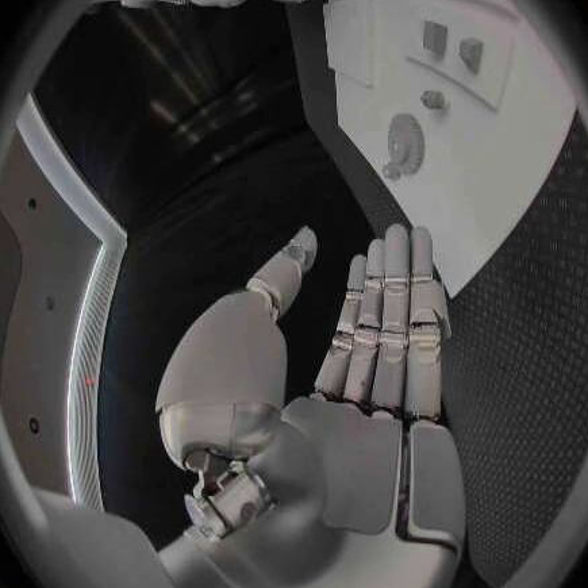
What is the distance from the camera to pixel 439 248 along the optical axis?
163 mm

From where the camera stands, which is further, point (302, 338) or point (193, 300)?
point (193, 300)

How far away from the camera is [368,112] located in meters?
0.199

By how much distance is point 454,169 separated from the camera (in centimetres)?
10.9

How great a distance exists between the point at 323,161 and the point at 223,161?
0.649 meters

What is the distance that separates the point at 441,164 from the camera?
0.400 ft

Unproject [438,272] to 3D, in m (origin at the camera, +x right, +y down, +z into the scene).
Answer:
(0.171, -0.021, 0.179)

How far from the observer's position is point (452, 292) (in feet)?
0.523

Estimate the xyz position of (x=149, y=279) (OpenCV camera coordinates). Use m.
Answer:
(-0.806, -0.066, 0.855)

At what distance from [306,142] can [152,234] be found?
1088 millimetres

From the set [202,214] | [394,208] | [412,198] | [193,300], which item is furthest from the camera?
[202,214]

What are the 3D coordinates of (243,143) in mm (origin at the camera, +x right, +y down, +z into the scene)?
(-329, -769, 1024)

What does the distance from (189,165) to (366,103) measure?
1241mm

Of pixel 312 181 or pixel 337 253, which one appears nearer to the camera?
pixel 337 253

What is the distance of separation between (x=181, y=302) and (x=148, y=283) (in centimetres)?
31.0

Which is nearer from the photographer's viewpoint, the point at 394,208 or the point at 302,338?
the point at 394,208

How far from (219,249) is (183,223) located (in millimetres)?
344

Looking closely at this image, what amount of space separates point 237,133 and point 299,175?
1.598ft

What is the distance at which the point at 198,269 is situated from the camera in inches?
32.17

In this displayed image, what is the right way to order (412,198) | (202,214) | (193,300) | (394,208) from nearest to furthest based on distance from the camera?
(412,198), (394,208), (193,300), (202,214)

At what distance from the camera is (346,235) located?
690mm

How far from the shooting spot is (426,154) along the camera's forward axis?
136mm

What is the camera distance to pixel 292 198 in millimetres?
882
